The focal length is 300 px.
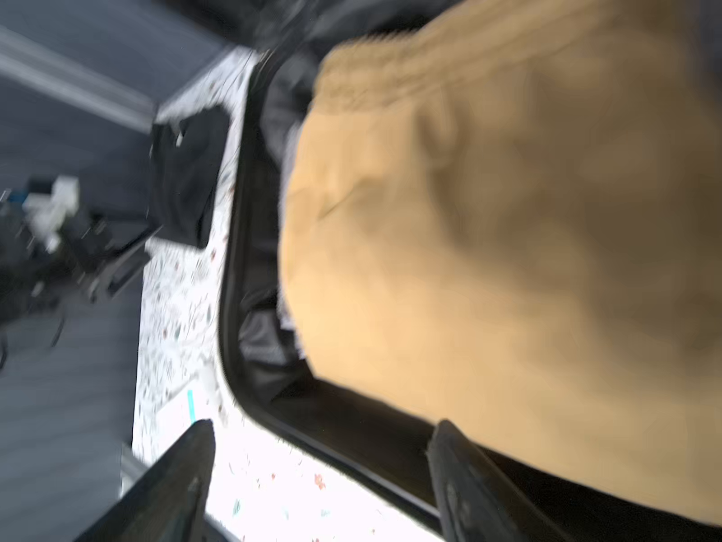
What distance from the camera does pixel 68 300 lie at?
1.017ft

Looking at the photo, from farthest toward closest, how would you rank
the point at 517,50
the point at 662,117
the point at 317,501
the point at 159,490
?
1. the point at 317,501
2. the point at 517,50
3. the point at 662,117
4. the point at 159,490

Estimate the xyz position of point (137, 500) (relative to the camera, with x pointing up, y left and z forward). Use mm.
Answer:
(-45, 47, 59)

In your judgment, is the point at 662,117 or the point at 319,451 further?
the point at 319,451

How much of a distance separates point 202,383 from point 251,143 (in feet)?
1.232

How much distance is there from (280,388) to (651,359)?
0.821 ft

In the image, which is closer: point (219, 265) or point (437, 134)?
point (437, 134)

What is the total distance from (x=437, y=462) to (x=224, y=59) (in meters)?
0.642

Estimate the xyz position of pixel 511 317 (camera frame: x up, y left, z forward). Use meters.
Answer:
(-0.020, -0.070, 0.155)

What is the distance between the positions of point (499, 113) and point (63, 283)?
1.413 feet

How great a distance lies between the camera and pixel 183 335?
1.709 ft

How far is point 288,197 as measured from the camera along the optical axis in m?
0.249

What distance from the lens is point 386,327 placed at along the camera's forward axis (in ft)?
0.635

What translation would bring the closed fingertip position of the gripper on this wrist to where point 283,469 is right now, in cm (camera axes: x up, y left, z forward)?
(-18.1, 8.4, 27.6)

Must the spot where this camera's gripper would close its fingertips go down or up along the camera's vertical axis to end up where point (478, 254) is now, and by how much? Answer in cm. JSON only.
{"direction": "up", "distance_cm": 5.6}

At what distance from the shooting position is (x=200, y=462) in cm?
7.9

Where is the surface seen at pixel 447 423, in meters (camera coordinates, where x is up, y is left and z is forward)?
(-0.041, -0.024, 0.092)

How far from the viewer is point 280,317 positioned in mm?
304

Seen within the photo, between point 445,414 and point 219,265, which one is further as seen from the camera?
point 219,265

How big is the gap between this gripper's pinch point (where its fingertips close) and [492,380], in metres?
0.110

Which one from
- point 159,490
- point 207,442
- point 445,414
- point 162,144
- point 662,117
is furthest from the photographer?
point 162,144

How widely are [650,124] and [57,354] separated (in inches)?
33.42

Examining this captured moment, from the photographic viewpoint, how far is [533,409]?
0.165m

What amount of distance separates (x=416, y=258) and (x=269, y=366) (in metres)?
0.195

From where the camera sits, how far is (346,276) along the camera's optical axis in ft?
0.663

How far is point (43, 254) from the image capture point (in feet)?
0.946

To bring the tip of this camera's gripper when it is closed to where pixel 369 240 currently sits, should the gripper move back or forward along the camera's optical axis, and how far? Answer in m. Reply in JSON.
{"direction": "forward", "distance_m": 0.092}
